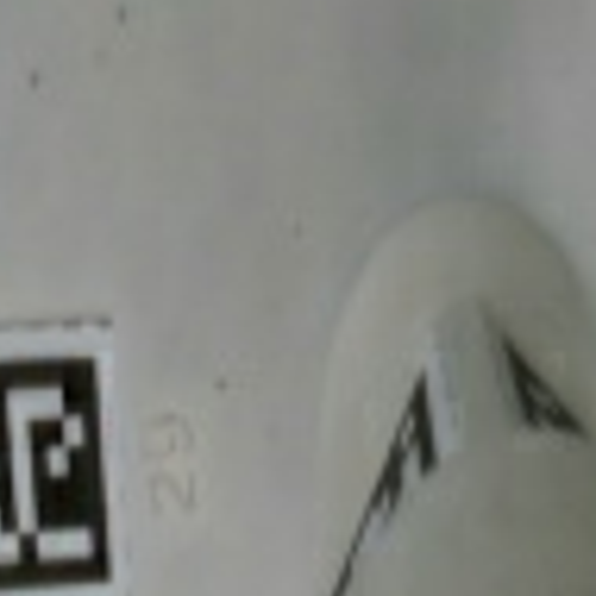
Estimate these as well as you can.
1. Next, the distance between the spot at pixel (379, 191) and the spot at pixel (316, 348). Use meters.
Around 0.016 meters
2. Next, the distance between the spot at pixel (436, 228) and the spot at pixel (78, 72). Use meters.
Around 0.050 meters
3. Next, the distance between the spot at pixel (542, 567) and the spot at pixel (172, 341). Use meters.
Around 0.082 meters
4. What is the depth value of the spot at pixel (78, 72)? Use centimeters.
Around 14.0 centimeters
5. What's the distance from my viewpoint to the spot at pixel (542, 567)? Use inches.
Around 2.8 inches
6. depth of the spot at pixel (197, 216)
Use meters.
Around 0.142 meters
